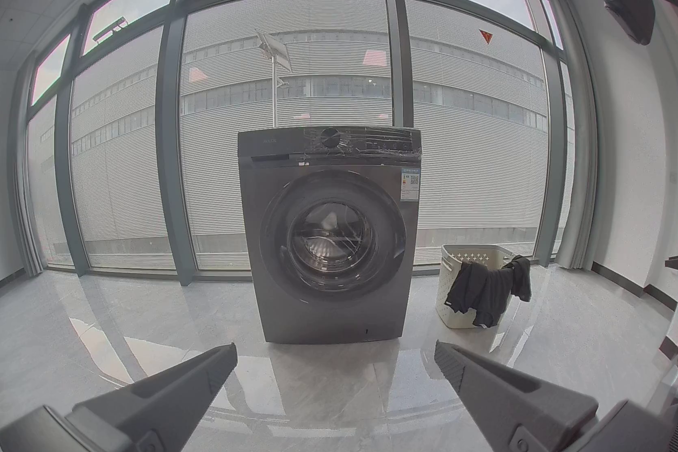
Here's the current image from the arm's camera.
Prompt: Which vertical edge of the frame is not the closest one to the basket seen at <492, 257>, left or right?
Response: left

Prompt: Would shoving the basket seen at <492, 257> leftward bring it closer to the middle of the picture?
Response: yes

